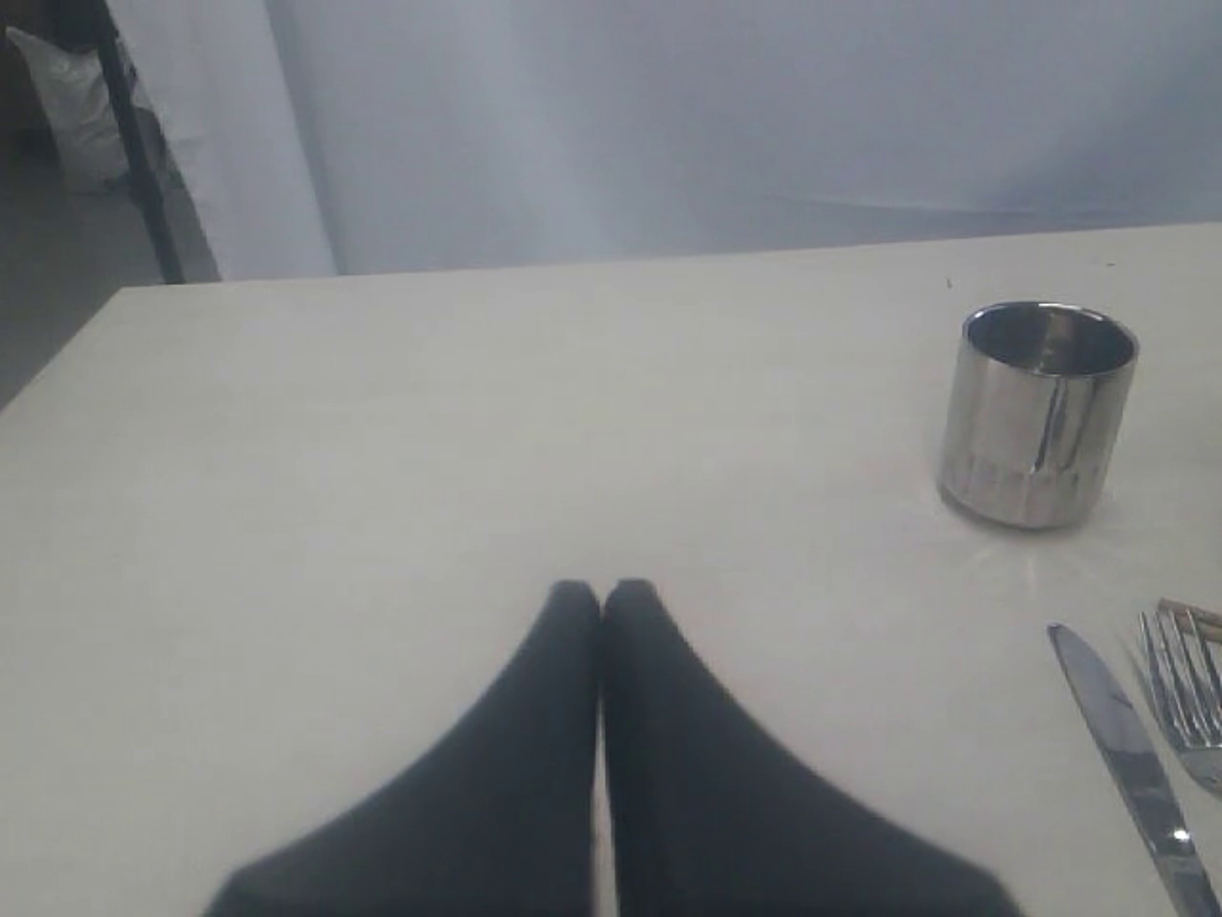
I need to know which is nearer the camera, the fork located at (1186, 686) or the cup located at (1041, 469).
the fork
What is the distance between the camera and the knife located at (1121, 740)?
31.6cm
